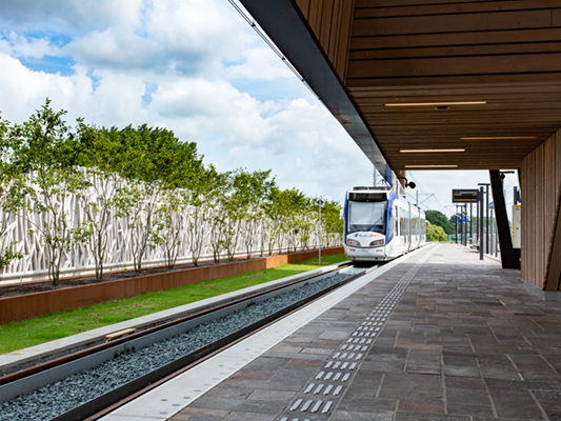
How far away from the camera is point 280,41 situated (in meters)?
6.04

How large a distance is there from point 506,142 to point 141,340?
27.9ft

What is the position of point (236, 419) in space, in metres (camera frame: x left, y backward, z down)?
(0.31, -3.72, 1.49)

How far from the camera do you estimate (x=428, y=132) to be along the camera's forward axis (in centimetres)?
1017

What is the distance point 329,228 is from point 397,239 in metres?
13.6

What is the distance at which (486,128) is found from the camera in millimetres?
9685

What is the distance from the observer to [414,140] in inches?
436

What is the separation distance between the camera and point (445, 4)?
727 centimetres

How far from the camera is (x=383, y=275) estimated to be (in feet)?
54.1

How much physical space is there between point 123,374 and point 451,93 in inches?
226

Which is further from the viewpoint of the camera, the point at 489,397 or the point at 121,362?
the point at 121,362

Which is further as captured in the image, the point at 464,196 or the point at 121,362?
the point at 464,196

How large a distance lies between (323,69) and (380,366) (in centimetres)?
377

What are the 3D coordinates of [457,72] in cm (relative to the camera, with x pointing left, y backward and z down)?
(-243, -712, -190)

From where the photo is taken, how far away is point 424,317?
8.39 m

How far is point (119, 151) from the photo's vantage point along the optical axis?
1304 centimetres

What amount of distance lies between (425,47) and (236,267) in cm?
1210

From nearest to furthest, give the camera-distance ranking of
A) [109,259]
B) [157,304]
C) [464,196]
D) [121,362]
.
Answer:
[121,362] < [157,304] < [109,259] < [464,196]

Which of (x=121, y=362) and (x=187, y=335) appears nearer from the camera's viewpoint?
(x=121, y=362)

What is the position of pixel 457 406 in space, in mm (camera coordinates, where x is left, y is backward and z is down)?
(-1374, -4029, 1525)

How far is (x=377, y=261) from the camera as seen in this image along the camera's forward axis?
1061 inches

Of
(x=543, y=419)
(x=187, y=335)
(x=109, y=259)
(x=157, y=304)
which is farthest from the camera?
(x=109, y=259)

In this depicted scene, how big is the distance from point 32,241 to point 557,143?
1068 centimetres
